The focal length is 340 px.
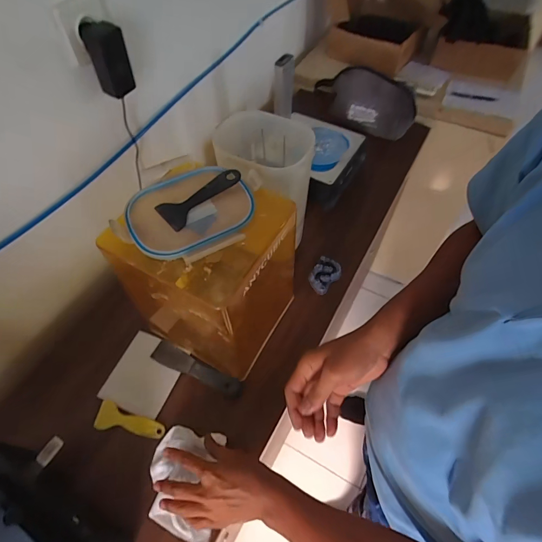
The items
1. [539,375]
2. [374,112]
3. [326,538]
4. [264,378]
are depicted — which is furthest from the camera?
[374,112]

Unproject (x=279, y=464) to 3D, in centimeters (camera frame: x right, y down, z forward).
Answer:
(3.4, 72.9, 129.3)

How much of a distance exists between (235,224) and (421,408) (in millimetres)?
313

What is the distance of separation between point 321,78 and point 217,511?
1227mm

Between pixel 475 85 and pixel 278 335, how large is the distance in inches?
39.77

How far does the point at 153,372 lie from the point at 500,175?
620mm

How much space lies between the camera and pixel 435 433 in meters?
0.322

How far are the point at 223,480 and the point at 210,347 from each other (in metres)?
0.245

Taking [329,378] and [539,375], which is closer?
[539,375]

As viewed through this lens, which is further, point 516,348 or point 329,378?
point 329,378

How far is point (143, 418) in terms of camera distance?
1.986 feet

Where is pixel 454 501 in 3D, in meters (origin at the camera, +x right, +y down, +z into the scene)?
(0.156, 0.196, 0.293)

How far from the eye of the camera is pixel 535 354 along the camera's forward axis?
22.7 cm

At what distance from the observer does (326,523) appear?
1.327 feet

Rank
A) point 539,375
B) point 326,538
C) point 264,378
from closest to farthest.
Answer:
1. point 539,375
2. point 326,538
3. point 264,378

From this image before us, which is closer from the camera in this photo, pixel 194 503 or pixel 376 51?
pixel 194 503

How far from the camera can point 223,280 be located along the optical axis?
437mm

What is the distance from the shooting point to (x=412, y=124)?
1.017 metres

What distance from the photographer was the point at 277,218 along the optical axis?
1.645ft

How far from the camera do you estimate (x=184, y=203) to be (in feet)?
1.641

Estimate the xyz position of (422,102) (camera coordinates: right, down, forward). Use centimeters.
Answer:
(45.8, -51.0, 104.2)

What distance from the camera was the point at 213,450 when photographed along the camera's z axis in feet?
1.762

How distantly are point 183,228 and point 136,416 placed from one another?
361mm
